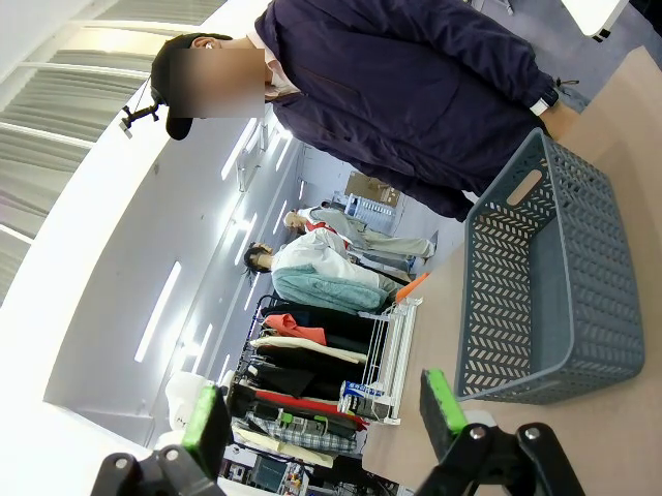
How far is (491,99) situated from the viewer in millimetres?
593

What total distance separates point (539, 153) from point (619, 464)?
405mm

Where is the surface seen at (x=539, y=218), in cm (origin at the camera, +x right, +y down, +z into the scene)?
(34.0, -6.0, 54.8)

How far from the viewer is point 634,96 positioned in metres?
0.366

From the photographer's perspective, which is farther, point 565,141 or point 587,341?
point 565,141

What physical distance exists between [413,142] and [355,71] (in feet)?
0.564

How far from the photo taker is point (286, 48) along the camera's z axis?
0.629 m

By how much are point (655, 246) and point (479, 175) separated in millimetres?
434

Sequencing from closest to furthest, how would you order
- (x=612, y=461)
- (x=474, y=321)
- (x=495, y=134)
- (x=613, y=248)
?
(x=612, y=461), (x=613, y=248), (x=474, y=321), (x=495, y=134)

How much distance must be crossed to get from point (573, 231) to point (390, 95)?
0.423 m

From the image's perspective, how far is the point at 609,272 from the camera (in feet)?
1.022

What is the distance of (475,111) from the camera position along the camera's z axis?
60.7 centimetres

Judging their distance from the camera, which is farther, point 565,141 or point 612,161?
point 565,141

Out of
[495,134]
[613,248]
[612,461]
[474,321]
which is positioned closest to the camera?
[612,461]

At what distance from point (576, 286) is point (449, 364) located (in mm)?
519

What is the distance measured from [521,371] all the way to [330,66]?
1.962 feet

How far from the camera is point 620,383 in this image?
0.304m

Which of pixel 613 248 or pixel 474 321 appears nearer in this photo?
pixel 613 248

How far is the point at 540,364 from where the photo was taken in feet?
1.501

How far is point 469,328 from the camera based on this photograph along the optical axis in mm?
479

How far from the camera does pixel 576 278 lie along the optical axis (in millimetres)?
304

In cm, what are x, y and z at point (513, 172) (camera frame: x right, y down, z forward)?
(26.3, -12.1, 49.0)

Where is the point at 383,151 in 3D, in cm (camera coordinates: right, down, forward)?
(10.4, -20.9, 73.0)
